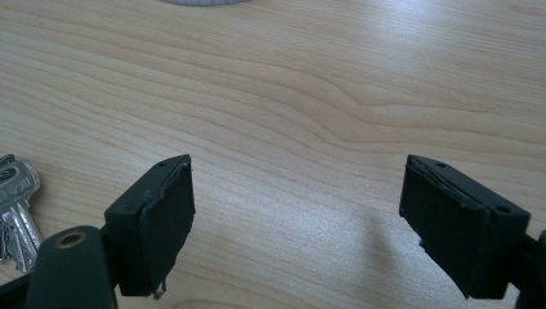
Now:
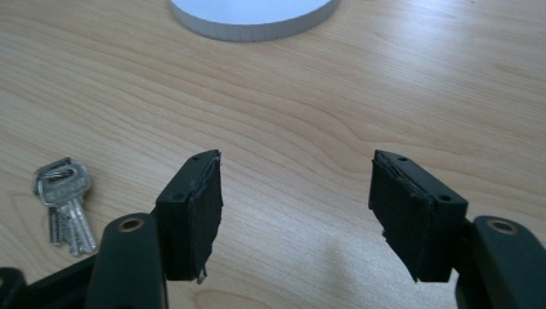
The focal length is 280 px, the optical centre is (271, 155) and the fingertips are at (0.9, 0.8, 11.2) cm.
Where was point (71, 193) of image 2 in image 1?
[13, 197]
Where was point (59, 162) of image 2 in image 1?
[1, 161]
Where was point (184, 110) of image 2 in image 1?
[151, 87]
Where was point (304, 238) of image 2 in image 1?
[302, 227]
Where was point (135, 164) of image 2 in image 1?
[95, 155]
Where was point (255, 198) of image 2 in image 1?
[240, 184]
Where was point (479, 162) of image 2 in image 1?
[503, 119]
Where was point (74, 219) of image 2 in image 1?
[18, 228]
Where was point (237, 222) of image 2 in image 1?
[220, 214]
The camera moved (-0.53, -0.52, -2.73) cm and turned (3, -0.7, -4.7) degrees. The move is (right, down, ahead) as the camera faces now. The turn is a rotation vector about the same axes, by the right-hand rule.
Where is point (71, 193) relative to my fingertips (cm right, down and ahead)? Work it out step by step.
Match in image 1: (13, 197)
Lens distortion: small
Corrected for the turn = (13, 197) rotated by (-3, 0.7, 4.7) degrees = (14, 190)
Parallax in x = 14 - 71 = -57 px
Pixels from centre = 14 - 271 = -257 px
Depth = (focal length · move right - pixels from centre · move ahead) / parallax = (280 · (-0.53) - (-257) · (-2.73)) / (-57) = (-148.4 - 701.61) / (-57) = -850.01 / (-57) = 14.9 cm
Right of the camera ≈ -10.8 cm
Down from the camera ≈ 2.1 cm
From the fingertips = (right, down, depth) - fingertips = (-10.8, 2.1, 14.9) - (0.9, 0.8, 11.2) = (-11.7, 1.3, 3.7) cm
Between the fingers? no
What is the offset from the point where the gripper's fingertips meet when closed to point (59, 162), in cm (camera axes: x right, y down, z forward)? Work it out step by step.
Match in image 1: (1, 161)
Lens distortion: small
Corrected for the turn = (1, 161) rotated by (-3, 0.7, 4.7) degrees = (7, 154)
Parallax in x = 7 - 59 = -52 px
Pixels from centre = 7 - 271 = -264 px
Depth = (focal length · move right - pixels from centre · move ahead) / parallax = (280 · (-0.53) - (-264) · (-2.73)) / (-52) = (-148.4 - 720.72) / (-52) = -869.12 / (-52) = 16.7 cm
Right of the camera ≈ -12.8 cm
Down from the camera ≈ 0.5 cm
From the fingertips = (right, down, depth) - fingertips = (-12.8, 0.5, 16.7) - (0.9, 0.8, 11.2) = (-13.7, -0.3, 5.5) cm
Between the fingers? no
